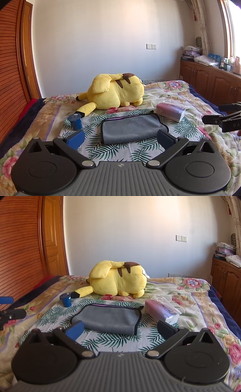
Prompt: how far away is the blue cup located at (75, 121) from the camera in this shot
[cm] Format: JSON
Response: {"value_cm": 46.5}

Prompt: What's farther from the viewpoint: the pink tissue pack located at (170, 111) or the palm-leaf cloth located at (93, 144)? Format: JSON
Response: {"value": "pink tissue pack"}

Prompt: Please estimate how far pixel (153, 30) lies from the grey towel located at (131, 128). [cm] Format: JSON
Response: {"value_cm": 158.8}

